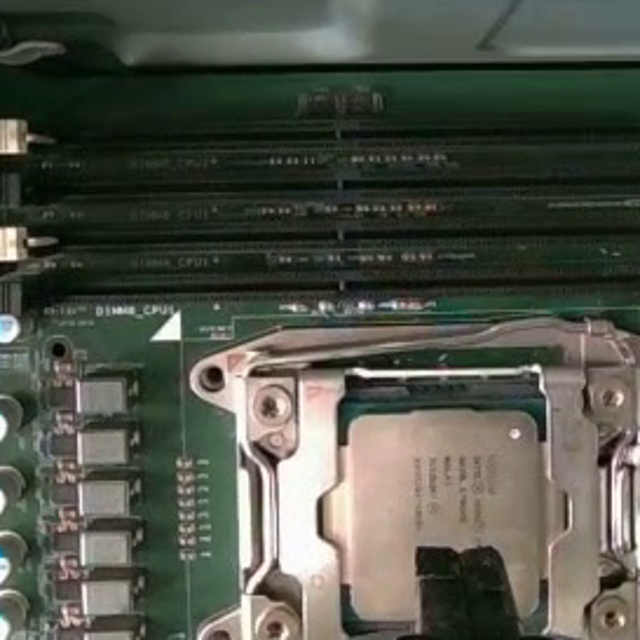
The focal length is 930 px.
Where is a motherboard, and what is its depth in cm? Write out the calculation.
Position in the image: (111, 376)
Edges: (377, 71), (377, 629)
Size in pixels = 629 - 71 = 558 px
Physical size ≈ 11.4 cm
Depth = focal length · physical size / size in pixels = 930 · 11.4 / 558 = 19.0 cm
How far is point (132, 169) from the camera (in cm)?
19.1
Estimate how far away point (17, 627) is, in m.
0.188
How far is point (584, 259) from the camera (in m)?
0.193
